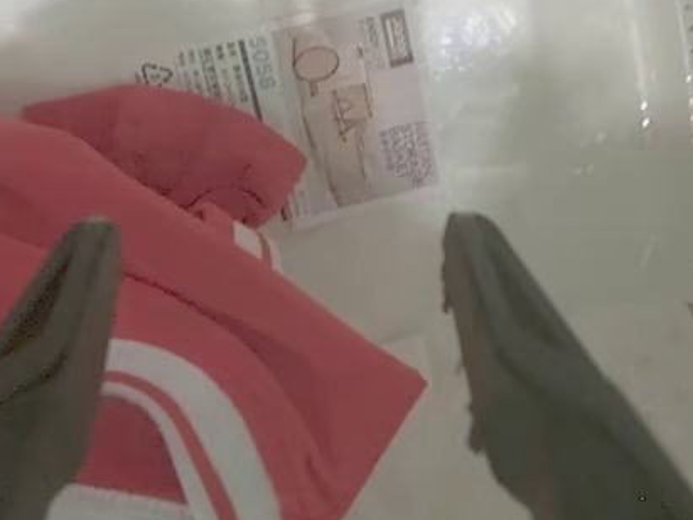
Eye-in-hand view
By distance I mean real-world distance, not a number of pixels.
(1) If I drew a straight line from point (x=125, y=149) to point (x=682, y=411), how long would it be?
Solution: About 17cm
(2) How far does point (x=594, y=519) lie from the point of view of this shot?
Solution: About 7cm
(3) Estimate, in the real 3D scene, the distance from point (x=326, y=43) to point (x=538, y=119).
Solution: About 7cm
